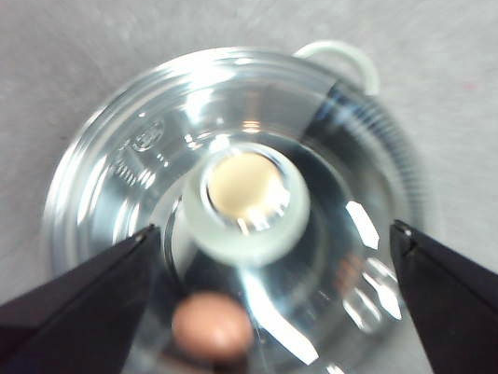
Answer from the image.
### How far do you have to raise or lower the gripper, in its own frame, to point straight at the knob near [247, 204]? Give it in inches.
Down by 1.2 in

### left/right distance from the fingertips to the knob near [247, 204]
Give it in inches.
Left by 0.6 in

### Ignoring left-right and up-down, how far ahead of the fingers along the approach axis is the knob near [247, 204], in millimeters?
77 mm

